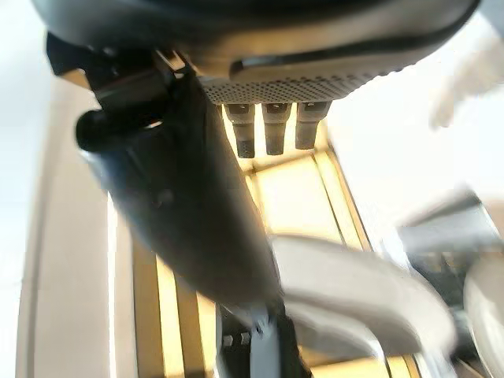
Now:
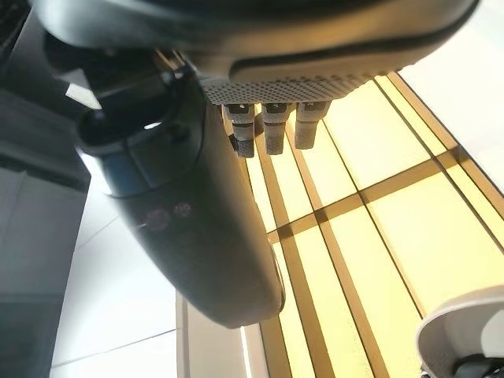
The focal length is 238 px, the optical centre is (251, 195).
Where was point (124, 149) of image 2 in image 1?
on the gripper
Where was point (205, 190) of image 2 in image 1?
on the gripper
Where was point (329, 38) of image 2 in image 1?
on the gripper
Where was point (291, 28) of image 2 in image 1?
on the gripper
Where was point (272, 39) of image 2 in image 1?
on the gripper
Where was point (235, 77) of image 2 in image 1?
on the gripper
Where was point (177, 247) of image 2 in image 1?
on the gripper
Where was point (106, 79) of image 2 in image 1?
on the gripper
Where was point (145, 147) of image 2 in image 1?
on the gripper
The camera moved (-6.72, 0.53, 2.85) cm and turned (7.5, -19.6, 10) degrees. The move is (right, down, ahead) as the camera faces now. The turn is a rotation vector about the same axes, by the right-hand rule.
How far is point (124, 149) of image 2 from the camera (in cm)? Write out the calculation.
In image 1: it moves with the camera, so can't triangulate
Estimated depth ≈ 4.8 cm
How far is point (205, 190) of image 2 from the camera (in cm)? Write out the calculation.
In image 1: it moves with the camera, so can't triangulate
Estimated depth ≈ 5.6 cm
